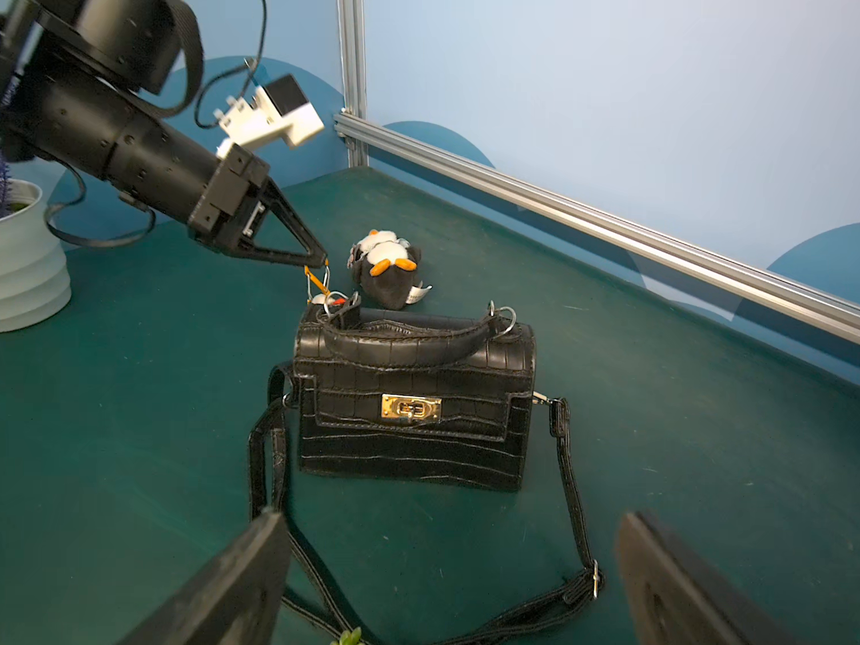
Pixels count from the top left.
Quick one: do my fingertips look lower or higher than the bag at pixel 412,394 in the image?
Lower.
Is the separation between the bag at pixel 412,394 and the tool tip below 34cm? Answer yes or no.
Yes.
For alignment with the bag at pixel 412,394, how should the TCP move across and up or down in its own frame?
2.5cm to the left and 8.1cm down.
